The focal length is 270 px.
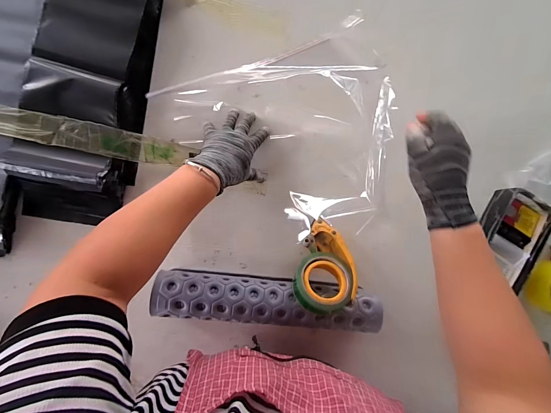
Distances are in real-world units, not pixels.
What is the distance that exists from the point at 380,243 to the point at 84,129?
1.957ft

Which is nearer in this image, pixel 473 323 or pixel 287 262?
pixel 473 323

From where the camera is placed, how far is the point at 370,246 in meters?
0.563

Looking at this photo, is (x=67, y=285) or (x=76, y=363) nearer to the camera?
(x=76, y=363)

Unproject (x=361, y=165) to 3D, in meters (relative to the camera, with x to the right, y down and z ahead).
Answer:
(0.170, -0.081, 0.531)

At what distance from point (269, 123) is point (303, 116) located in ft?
0.233

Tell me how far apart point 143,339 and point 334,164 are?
503 millimetres

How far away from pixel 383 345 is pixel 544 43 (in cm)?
80.0

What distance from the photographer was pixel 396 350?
0.593 meters

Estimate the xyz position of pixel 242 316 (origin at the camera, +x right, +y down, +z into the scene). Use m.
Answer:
(-0.056, 0.185, 0.454)

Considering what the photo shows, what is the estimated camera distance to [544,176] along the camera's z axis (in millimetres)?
609

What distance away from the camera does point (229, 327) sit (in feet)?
1.718

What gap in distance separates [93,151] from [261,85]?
1.073ft

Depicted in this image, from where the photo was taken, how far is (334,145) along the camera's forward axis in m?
0.542

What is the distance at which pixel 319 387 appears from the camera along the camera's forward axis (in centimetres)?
32.2

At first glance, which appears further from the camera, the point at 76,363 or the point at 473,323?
the point at 473,323

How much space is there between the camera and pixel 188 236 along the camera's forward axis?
1.672 ft

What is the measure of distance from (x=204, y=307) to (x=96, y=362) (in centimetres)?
21.7

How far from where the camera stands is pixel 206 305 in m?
0.443

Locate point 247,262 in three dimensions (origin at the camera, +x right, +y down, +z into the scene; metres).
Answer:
(-0.053, 0.108, 0.521)

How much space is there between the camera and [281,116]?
54.2 centimetres

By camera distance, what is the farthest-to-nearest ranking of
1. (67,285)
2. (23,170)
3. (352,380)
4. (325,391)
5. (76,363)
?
1. (23,170)
2. (352,380)
3. (325,391)
4. (67,285)
5. (76,363)

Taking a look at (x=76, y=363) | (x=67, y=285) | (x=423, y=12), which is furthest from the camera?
(x=423, y=12)
